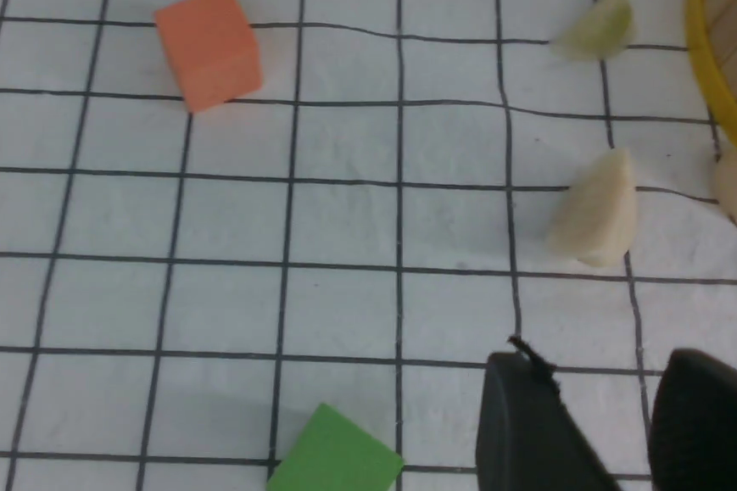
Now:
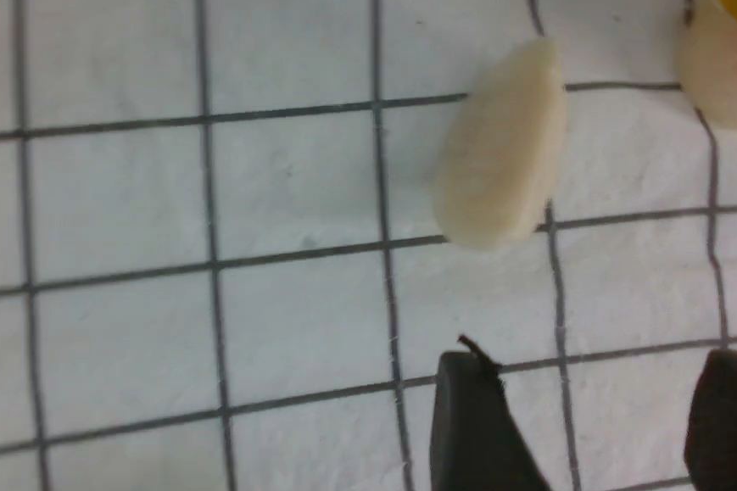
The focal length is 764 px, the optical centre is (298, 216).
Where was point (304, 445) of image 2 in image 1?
[452, 393]
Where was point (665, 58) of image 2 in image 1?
[704, 183]
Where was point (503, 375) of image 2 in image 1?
[595, 369]
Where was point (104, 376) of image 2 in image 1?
[322, 327]
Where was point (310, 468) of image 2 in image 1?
[455, 410]
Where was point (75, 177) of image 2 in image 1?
[317, 207]
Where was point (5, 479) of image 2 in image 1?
[252, 375]
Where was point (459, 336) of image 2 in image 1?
[563, 337]
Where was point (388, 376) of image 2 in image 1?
hidden
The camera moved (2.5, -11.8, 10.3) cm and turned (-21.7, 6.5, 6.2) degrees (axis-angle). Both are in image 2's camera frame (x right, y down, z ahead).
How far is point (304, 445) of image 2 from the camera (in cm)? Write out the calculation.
Match in image 1: (452, 393)
Lens distortion: small
Without the rotation = (452, 393) rotated by (21.7, -6.5, -6.2) degrees = (363, 87)
Shift in y = 87 − 445 = -358 px
Pixels from centre = 87 − 216 = -129 px
Depth = (focal length × move down − pixels from centre × move ahead) ÷ shift = (764 × (-11.8) − (-129) × 10.3) ÷ (-358) = (-9015.2 − (-1328.7)) ÷ (-358) = -7686.5 ÷ (-358) = 21.5 cm
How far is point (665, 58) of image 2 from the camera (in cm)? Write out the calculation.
Match in image 1: (704, 183)
Lens distortion: small
Without the rotation = (704, 183) rotated by (21.7, -6.5, -6.2) degrees = (611, -160)
Shift in y = -160 − 58 = -218 px
Pixels from centre = -160 − 216 = -376 px
Depth = (focal length × move down − pixels from centre × move ahead) ÷ shift = (764 × (-11.8) − (-376) × 10.3) ÷ (-218) = (-9015.2 − (-3872.8)) ÷ (-218) = -5142.4 ÷ (-218) = 23.6 cm
